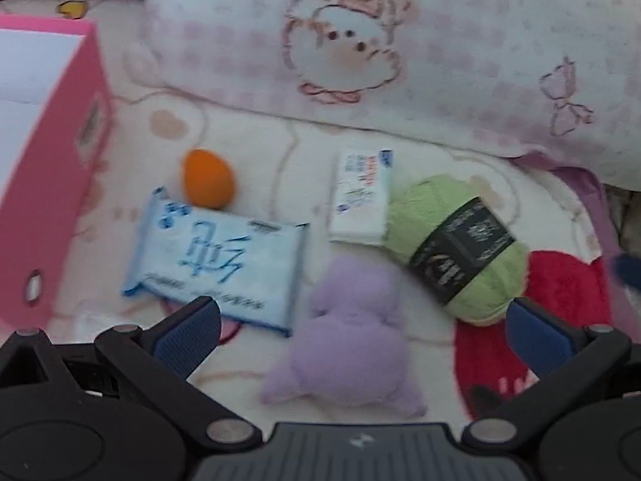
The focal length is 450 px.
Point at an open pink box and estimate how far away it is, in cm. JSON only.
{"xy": [42, 198], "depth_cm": 23.3}
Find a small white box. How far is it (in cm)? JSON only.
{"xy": [360, 195], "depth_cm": 35.0}
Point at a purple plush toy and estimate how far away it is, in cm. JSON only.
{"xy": [348, 342], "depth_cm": 27.6}
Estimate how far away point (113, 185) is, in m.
0.32
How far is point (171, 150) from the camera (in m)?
0.35
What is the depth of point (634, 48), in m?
0.38
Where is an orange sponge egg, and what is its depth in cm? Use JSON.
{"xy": [207, 180], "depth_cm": 31.3}
